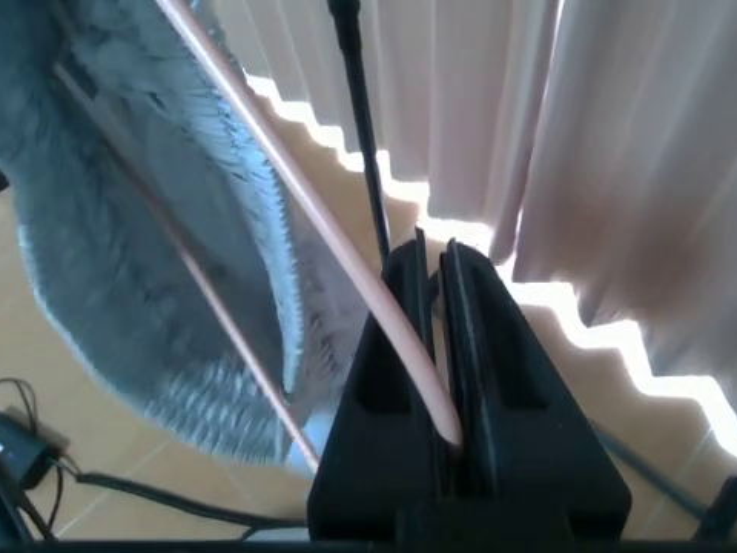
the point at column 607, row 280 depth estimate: 37.4in
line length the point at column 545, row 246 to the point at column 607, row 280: 5.6in
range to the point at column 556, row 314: 45.1in
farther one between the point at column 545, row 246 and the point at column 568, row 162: the point at column 545, row 246
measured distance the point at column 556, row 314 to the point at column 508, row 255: 7.3in
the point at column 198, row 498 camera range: 42.6in
